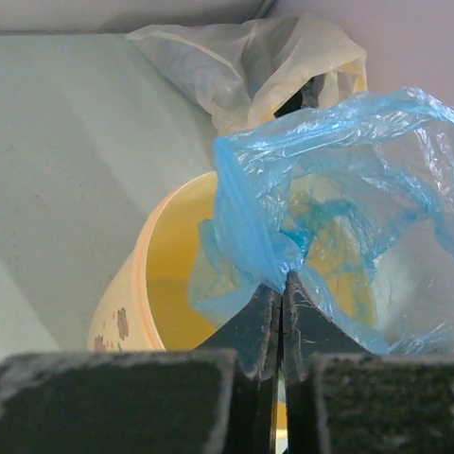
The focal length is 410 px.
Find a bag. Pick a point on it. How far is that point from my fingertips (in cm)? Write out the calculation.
Where the fingertips would meet: at (283, 277), depth ≈ 14.9 cm
Bag: at (239, 66), depth ≈ 69.8 cm
Ahead = object depth - fingertip depth = 69.8 - 14.9 = 54.9 cm
Right of the fingertips ≈ -8.1 cm
Down from the fingertips ≈ -29.7 cm
Total distance = √(ahead² + right² + down²) = √(54.9² + (-8.1)² + (-29.7)²) = 62.9 cm
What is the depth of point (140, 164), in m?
0.614
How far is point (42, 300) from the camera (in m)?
0.459
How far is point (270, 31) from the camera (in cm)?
78.3
